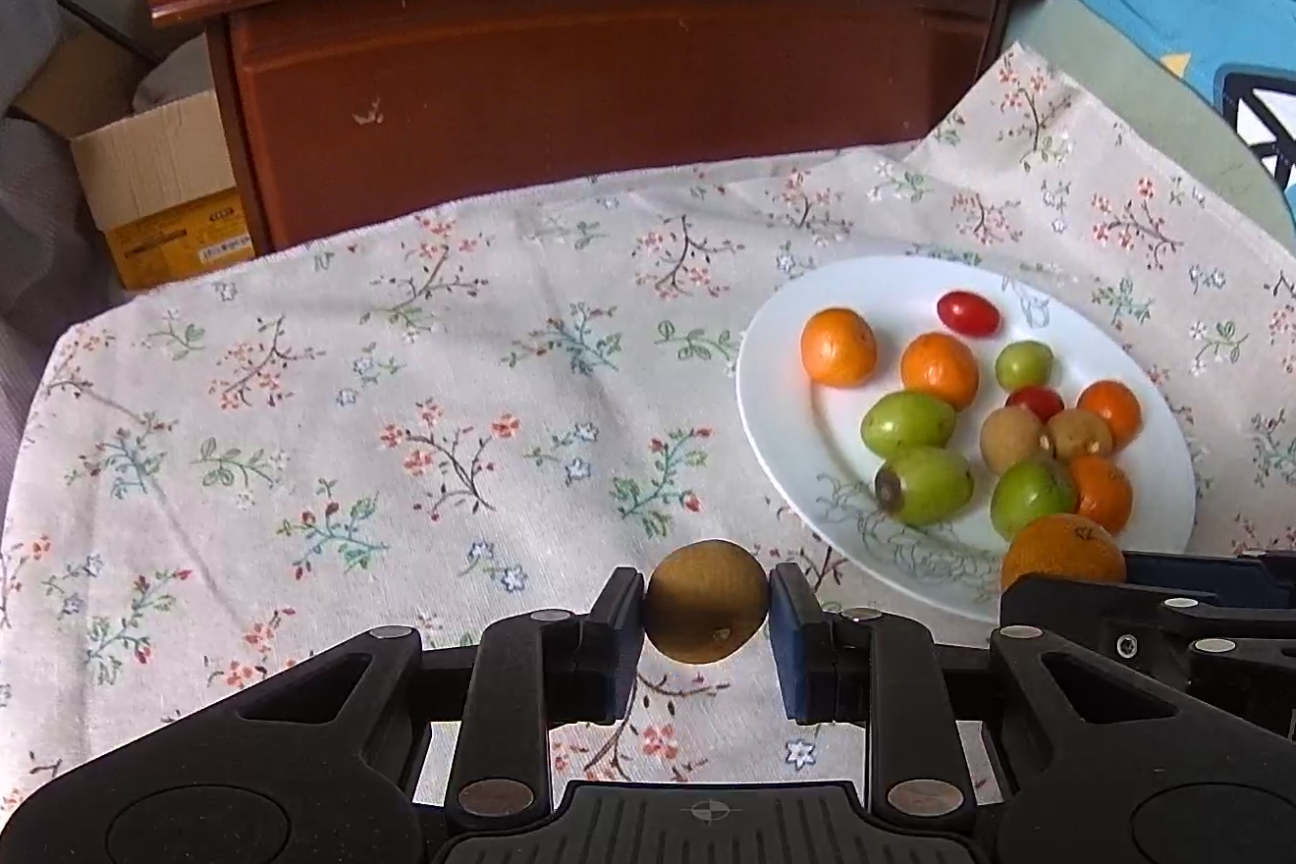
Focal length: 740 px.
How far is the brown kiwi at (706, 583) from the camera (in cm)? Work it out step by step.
True span ≈ 2.6 cm
Opposite edges: (706, 540), (706, 663)
Apparent span = 663 - 540 = 123 px
Distance from the camera = focal length * true span / apparent span = 740 * 2.6 / 123 = 15.6 cm
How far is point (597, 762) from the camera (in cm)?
18.7
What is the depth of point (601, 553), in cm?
23.4
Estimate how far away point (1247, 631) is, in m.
0.099
